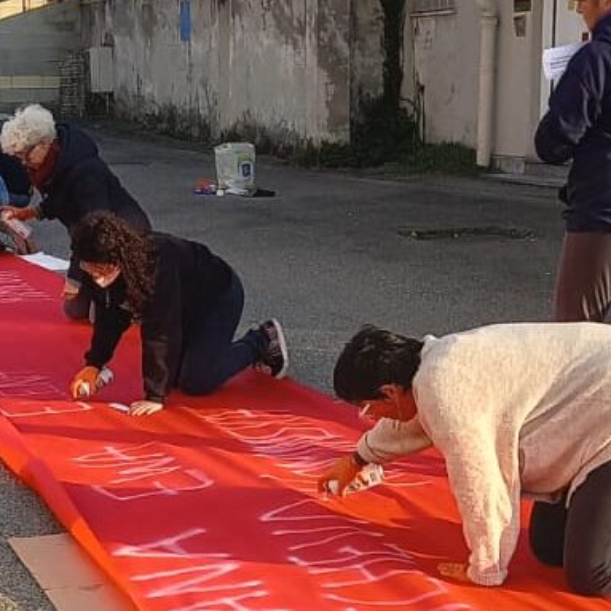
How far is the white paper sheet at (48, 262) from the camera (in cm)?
965.6
